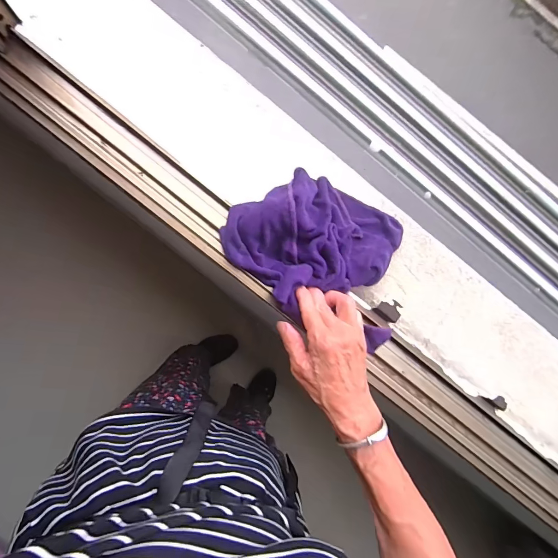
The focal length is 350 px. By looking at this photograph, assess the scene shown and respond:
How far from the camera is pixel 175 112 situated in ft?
1.433

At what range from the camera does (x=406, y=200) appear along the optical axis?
0.524 metres

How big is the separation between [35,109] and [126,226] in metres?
1.182

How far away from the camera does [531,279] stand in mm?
523

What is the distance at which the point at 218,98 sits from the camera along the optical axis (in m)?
0.449

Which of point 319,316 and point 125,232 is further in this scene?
point 125,232

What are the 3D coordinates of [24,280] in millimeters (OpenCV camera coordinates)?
(-950, 6, 1307)

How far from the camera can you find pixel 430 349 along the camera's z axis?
45.7 cm

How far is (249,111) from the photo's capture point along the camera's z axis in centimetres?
45.5

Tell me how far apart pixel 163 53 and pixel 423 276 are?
44.3 centimetres

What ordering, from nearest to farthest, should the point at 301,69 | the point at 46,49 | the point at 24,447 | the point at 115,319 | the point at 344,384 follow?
1. the point at 344,384
2. the point at 46,49
3. the point at 301,69
4. the point at 24,447
5. the point at 115,319

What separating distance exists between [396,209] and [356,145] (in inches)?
4.63

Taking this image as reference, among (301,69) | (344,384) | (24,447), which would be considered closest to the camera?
(344,384)

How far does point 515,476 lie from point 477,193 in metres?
0.392

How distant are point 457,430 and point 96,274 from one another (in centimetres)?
147.1

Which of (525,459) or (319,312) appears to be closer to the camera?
(319,312)

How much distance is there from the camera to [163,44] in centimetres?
44.5

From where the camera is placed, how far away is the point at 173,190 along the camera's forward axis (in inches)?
16.35

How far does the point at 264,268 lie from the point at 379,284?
0.513 feet

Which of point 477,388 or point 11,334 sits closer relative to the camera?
point 477,388

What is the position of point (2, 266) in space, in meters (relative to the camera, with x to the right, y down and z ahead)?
(-1.017, -0.047, 1.289)

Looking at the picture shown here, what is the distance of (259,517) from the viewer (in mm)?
305

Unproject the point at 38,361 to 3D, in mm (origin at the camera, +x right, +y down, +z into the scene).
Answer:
(-898, 310, 1311)
